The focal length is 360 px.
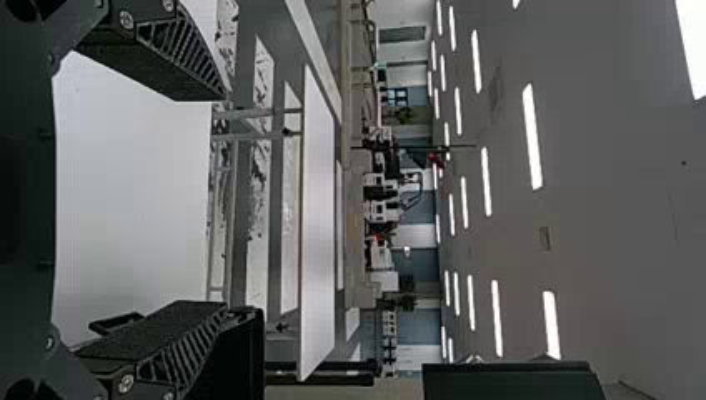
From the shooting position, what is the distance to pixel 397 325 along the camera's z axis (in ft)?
35.561

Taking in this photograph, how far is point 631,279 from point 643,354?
49.9cm

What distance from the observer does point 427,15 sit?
9567 millimetres

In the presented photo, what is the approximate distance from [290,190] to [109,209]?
319.5cm

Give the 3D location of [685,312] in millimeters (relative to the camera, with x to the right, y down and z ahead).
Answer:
(1903, 665, 2094)

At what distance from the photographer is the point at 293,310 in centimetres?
355.5

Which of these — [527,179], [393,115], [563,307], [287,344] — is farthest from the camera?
[393,115]

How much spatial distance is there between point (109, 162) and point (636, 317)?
3.179m

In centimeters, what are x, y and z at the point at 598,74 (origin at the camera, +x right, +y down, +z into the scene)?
(196.4, -101.8, 293.6)

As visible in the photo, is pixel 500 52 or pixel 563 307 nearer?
pixel 563 307

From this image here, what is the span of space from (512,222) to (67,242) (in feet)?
17.946

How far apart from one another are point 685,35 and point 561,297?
2.521 m

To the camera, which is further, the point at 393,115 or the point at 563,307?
the point at 393,115

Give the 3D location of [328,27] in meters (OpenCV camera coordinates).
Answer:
(-0.487, -2.796, 5.894)

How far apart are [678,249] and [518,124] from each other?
10.011 ft

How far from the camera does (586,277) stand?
3.175 metres

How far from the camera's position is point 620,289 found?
2.687 meters

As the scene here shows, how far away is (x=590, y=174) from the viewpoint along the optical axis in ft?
10.119

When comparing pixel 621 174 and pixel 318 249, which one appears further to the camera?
pixel 621 174

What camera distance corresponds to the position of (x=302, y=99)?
4.631 feet

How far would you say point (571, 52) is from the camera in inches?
132.79

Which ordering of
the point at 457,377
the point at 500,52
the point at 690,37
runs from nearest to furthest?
the point at 457,377 → the point at 690,37 → the point at 500,52

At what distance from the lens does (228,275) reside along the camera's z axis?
1.818 metres
